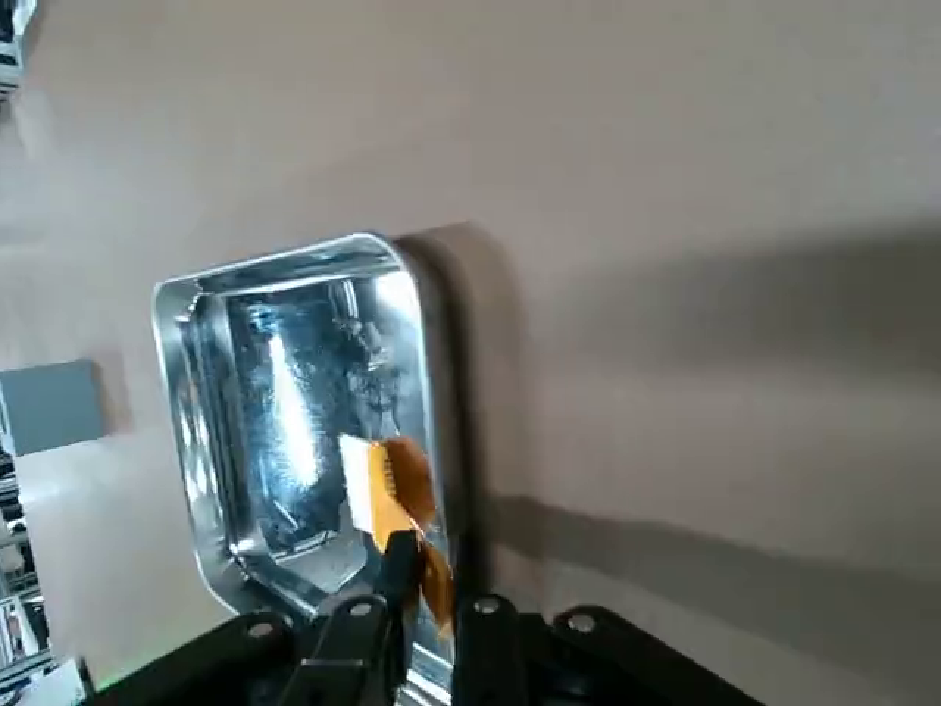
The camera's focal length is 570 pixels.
Prompt: Is my end effector aligned on the metal tray @ (296, 349) inside 2 inches?
Response: No

Prompt: How far forward along the approach axis does the metal tray @ (296, 349) sit relative to the gripper's fingertips? Tell me briefly.
Response: Around 5.1 inches forward.

